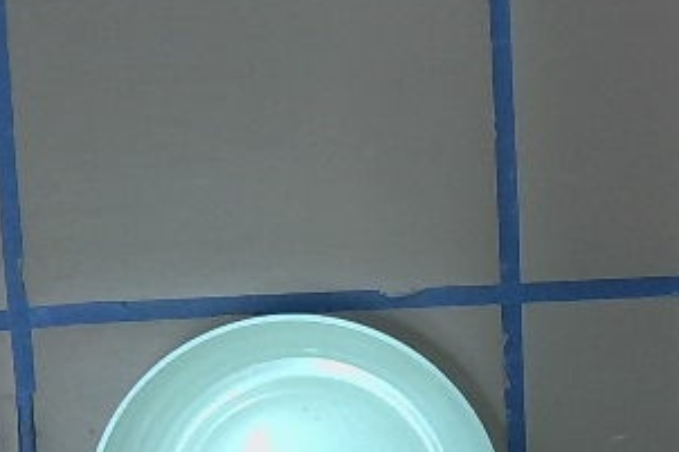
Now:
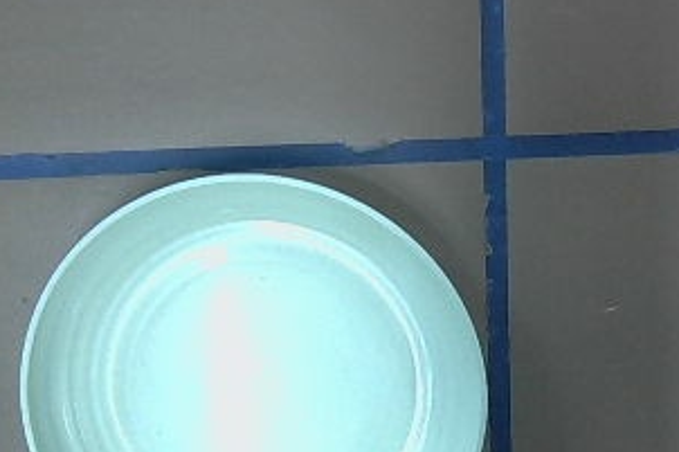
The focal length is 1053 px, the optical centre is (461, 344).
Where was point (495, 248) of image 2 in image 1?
[513, 382]
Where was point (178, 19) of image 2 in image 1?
[239, 186]
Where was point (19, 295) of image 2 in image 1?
[87, 426]
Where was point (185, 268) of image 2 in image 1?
[236, 400]
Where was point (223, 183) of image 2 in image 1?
[272, 322]
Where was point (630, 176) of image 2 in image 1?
[632, 317]
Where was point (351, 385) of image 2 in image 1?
out of view
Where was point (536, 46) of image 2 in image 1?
[546, 206]
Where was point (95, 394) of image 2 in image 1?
out of view
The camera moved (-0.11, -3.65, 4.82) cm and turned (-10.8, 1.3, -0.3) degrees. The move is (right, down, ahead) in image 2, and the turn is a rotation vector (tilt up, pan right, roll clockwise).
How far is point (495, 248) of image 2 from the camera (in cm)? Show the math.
Same point in image 1: (513, 382)
Lens distortion: small
Without the rotation = (513, 382) rotated by (10.8, -1.3, 0.3) degrees = (490, 183)
Shift in y = 183 − 248 = -65 px
Pixels from centre = 183 − 344 = -161 px
Depth = (focal length × move down − pixels from centre × move ahead) ÷ shift = (1053 × (-3.65) − (-161) × 4.82) ÷ (-65) = (-3843.45 − (-776.02)) ÷ (-65) = -3067.43 ÷ (-65) = 47.2 cm
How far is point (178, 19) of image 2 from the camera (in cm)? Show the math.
Same point in image 1: (239, 186)
Lens distortion: small
Without the rotation = (239, 186) rotated by (10.8, -1.3, 0.3) degrees = (204, -28)
Shift in y = -28 − 19 = -47 px
Pixels from centre = -28 − 344 = -372 px
Depth = (focal length × move down − pixels from centre × move ahead) ÷ shift = (1053 × (-3.65) − (-372) × 4.82) ÷ (-47) = (-3843.45 − (-1793.04)) ÷ (-47) = -2050.41 ÷ (-47) = 43.6 cm
